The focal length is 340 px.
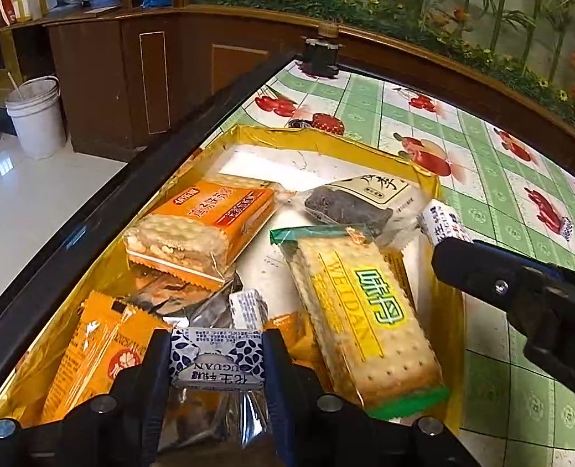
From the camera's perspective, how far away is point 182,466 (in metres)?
0.127

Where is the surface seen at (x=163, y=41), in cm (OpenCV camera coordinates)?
(-45.4, -78.1, 114.8)

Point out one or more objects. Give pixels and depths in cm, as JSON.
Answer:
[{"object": "yellow cardboard box", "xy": [451, 331], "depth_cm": 16.6}, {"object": "blue-and-white wrapped candy", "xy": [218, 365], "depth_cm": 10.4}, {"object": "yellow Weidan cracker pack", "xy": [365, 314], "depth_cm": 14.3}, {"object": "orange biscuit pack", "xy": [202, 234], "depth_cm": 17.1}]

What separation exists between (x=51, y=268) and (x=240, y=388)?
0.530ft

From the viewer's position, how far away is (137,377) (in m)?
0.083

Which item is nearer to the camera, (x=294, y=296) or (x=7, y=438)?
(x=7, y=438)

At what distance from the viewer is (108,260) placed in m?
0.162

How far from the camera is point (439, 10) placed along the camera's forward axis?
0.972 meters

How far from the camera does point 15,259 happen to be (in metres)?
0.993

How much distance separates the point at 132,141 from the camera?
1390 millimetres

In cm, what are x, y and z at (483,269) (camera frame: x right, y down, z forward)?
(7.3, 1.2, 11.0)

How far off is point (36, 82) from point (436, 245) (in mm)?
1957

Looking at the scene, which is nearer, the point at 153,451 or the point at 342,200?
the point at 153,451

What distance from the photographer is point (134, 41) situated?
1.091 meters

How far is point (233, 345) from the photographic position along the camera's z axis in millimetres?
109

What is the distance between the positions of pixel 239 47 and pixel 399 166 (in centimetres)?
113.6

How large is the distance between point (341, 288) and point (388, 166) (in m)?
0.160

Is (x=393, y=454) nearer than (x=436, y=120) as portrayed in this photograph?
Yes
